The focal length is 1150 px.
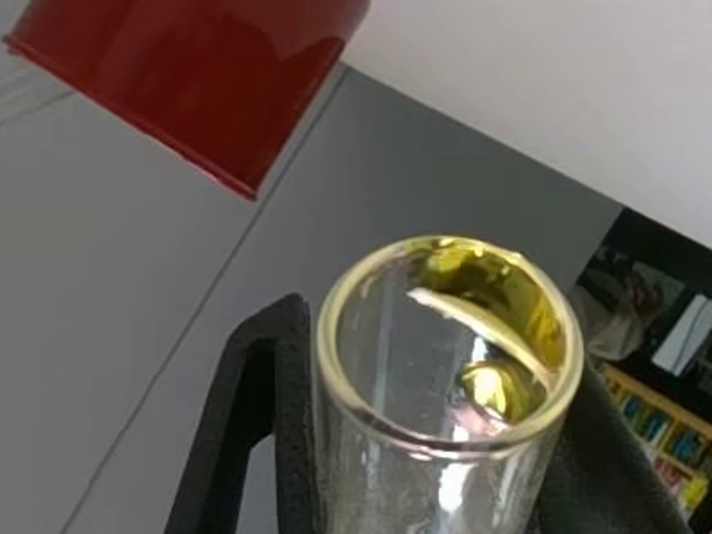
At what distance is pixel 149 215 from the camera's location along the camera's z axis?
2.002 feet

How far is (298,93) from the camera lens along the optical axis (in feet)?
1.04

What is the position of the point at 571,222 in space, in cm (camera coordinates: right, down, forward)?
(17.7, -3.5, 96.8)

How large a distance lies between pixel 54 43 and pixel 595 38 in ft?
0.49

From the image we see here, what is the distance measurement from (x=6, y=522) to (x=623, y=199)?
0.37m

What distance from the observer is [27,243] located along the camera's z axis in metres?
0.56

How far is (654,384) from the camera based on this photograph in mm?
2347

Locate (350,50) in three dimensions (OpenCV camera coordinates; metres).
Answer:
(-0.004, -0.115, 0.634)

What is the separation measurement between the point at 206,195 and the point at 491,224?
0.30m

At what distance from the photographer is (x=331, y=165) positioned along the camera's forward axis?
0.70 meters

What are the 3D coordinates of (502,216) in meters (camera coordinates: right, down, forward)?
(0.110, -0.036, 0.885)

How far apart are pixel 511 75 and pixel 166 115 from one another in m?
0.19

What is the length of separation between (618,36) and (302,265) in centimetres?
41.8

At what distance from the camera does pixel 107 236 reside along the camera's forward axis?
59.5 centimetres

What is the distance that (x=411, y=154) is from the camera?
0.76m

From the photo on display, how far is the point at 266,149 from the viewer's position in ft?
1.04

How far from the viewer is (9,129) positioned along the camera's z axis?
523 mm
